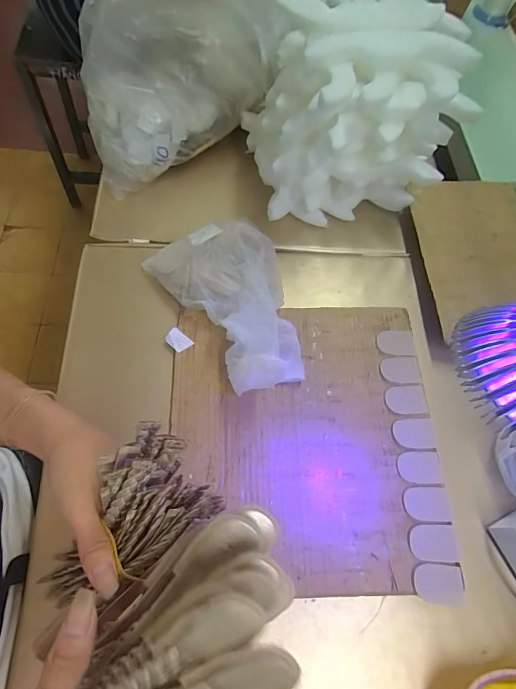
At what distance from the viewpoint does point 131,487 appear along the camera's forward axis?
0.21 meters

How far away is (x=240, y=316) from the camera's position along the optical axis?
0.41m

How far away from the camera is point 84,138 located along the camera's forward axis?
132.9 cm

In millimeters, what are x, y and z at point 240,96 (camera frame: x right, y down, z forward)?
(-25, -345, 538)

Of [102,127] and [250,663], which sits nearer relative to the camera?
[250,663]

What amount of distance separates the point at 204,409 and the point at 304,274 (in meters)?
0.22

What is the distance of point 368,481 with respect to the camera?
39.2 centimetres

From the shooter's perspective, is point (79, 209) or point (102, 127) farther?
point (79, 209)

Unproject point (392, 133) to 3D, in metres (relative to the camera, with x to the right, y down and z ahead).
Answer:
(0.150, -0.236, 0.438)

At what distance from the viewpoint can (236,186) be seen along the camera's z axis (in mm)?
556

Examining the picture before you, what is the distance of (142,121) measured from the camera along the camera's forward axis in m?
0.47

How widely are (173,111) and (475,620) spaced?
2.147ft

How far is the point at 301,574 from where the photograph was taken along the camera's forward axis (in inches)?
13.58

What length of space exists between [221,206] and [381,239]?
233 mm

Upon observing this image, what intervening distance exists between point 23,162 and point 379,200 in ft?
4.29

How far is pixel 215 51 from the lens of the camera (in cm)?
47.5

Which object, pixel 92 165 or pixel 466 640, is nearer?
pixel 466 640

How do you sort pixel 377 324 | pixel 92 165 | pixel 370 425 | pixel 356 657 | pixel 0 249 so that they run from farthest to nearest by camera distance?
pixel 92 165 → pixel 0 249 → pixel 377 324 → pixel 370 425 → pixel 356 657

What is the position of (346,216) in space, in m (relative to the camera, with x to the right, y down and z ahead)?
(0.123, -0.179, 0.542)

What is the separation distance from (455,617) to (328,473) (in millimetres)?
168

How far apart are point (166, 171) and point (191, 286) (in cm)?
21.6

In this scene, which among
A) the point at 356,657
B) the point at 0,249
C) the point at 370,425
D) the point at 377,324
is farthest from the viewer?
the point at 0,249

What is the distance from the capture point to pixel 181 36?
1.524 ft
